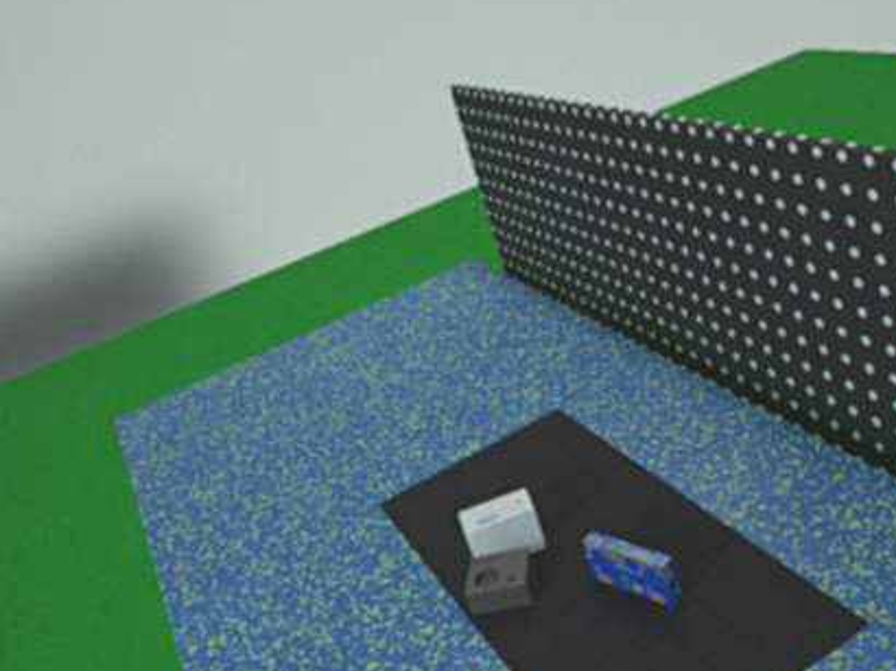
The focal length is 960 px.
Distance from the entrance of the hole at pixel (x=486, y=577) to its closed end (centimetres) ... 1
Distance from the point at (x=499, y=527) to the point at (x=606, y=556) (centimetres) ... 15
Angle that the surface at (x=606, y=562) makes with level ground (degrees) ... 89
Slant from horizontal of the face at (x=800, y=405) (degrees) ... 90
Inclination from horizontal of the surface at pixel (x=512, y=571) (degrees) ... 1
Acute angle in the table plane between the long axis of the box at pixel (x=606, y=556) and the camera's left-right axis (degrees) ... 46
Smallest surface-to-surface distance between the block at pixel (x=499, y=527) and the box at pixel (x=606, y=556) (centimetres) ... 9
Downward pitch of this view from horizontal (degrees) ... 24
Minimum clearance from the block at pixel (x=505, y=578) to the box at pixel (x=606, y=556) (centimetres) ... 7
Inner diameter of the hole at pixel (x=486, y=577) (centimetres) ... 3
